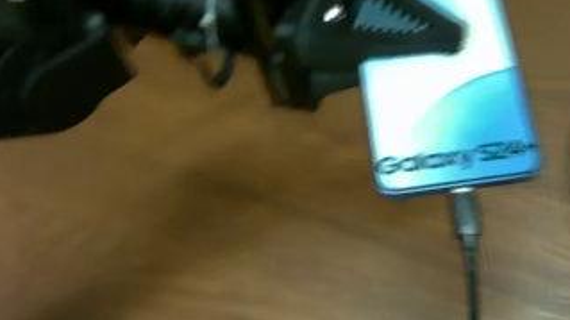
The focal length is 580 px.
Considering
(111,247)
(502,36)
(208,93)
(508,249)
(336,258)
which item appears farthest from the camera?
(208,93)

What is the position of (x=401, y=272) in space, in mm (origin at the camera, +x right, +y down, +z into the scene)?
(96, 93, 465)

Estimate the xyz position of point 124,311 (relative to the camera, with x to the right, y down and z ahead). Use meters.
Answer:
(-0.139, 0.134, 0.524)

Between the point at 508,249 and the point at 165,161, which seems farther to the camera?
the point at 165,161

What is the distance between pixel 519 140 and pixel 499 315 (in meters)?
0.23

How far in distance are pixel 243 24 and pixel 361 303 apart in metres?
0.27

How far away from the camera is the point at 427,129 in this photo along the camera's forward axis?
0.841 ft

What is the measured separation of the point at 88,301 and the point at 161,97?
21.4 centimetres

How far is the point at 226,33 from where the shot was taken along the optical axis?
0.983 ft

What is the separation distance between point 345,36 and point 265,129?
11.93 inches

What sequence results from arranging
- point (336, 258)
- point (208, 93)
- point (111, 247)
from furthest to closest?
point (208, 93)
point (111, 247)
point (336, 258)

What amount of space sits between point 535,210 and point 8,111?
37.7cm

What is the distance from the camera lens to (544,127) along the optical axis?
1.589 feet

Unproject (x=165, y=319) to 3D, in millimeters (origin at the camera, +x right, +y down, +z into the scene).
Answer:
(-101, 137, 510)

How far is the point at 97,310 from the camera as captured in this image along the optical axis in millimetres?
533

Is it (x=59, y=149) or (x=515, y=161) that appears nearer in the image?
(x=515, y=161)

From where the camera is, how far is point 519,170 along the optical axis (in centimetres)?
24.0

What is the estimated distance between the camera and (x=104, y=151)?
613 mm

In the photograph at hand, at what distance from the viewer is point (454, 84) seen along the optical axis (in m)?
0.26

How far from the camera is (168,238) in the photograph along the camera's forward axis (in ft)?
1.79

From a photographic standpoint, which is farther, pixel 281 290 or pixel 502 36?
pixel 281 290

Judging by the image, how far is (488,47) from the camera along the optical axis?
266 mm

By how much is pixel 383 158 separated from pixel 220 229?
0.30 m
